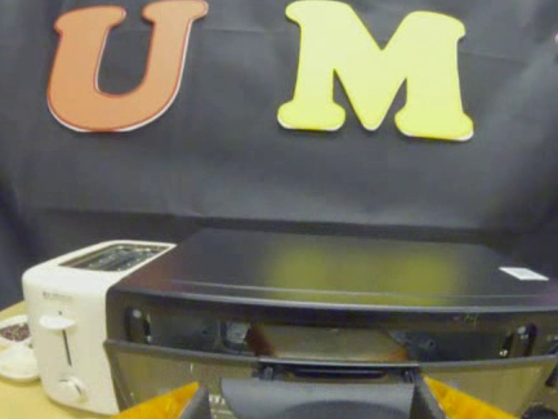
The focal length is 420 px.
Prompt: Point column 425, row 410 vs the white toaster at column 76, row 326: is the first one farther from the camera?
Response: no

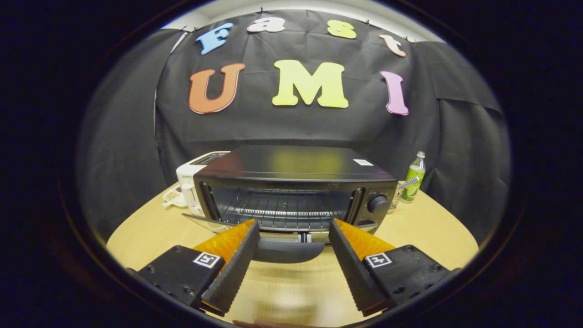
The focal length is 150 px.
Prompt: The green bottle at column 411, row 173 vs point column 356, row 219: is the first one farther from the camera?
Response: yes

